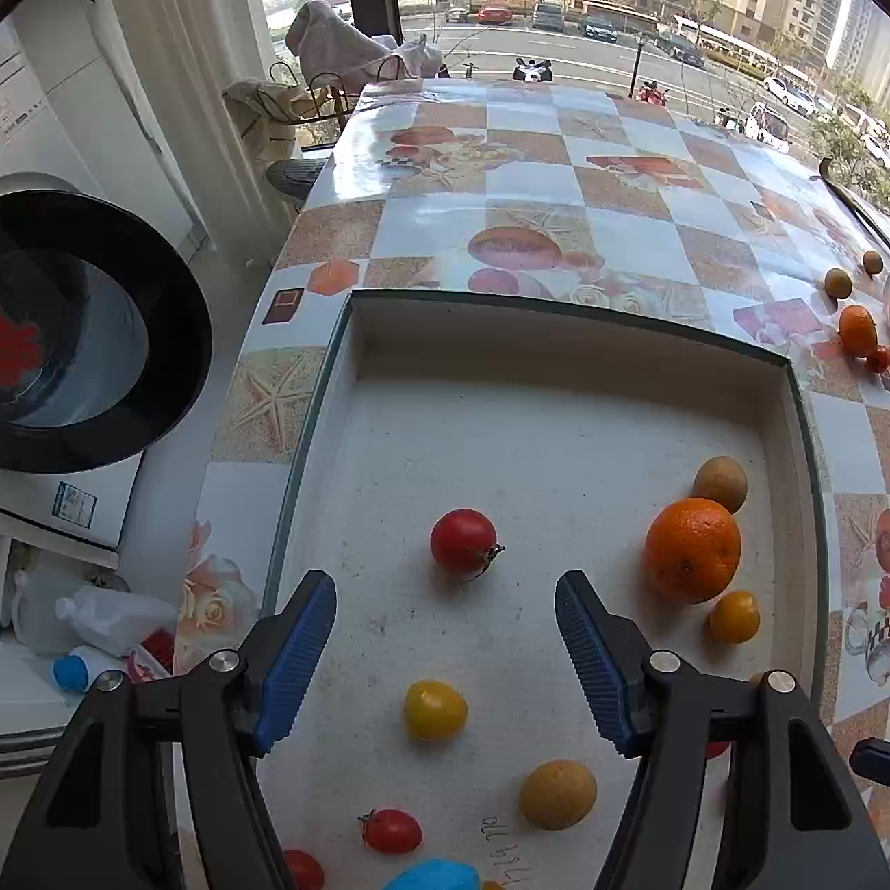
What would you say the width of the red tomato seen at (464, 540) is? Reply in plain English. -> The red tomato seen at (464, 540) is approximately 2.3 cm in width.
Figure out whether the checked tablecloth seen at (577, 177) or the red tomato seen at (464, 540) is nearer the camera. Reply in plain English. -> Looking at the red tomato seen at (464, 540) and the checked tablecloth, what sits nearer the lens is the red tomato.
Range to the yellow tomato seen at (433, 709)? Reply in plain English. -> Relative to the camera, the yellow tomato seen at (433, 709) sits at a depth of 12.2 cm.
Give me the direct distance from the white tray seen at (551, 328) to the brown longan seen at (721, 483). Reply in plain English. -> Between the white tray and the brown longan, the distance is 9.6 cm.
From the checked tablecloth, how far is the yellow tomato seen at (433, 709)? Reply in plain English. -> As the crow flies, the checked tablecloth to the yellow tomato seen at (433, 709) is 33.2 cm.
